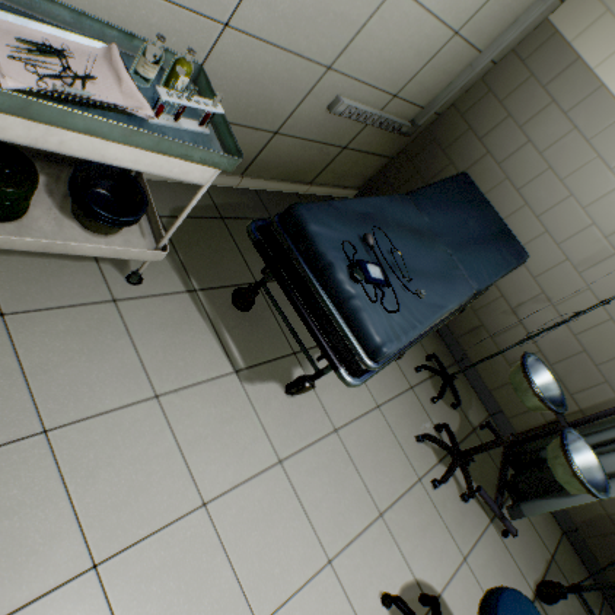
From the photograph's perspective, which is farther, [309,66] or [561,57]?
[561,57]

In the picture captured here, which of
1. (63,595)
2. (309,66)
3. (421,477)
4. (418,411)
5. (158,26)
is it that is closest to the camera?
(63,595)

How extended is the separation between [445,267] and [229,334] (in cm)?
127

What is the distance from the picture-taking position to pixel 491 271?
10.1ft

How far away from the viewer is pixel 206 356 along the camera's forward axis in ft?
7.54

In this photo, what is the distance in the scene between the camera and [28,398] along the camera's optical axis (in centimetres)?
160

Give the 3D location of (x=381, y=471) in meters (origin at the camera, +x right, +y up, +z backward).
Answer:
(0.41, -0.96, -2.76)

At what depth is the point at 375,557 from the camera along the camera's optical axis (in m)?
2.38

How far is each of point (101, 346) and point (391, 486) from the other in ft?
5.99

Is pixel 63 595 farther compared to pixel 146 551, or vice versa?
pixel 146 551

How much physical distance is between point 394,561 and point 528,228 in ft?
8.58

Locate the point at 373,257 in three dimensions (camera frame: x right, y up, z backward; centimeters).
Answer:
(29, 23, -223)

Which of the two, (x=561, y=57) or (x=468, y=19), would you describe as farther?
(x=561, y=57)

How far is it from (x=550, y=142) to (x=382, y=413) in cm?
230

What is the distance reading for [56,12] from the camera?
1.48 m

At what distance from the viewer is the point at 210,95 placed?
1.85m

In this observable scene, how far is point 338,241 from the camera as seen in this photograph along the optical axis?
6.79ft

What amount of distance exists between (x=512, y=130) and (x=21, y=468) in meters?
3.87

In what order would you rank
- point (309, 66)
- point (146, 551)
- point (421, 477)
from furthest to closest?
point (421, 477) → point (309, 66) → point (146, 551)

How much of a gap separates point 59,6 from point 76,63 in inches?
8.1

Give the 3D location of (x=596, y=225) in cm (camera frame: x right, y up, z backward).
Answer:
(196, 55, -355)

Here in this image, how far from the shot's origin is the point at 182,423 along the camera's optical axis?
6.57 feet

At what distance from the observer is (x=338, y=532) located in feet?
7.53
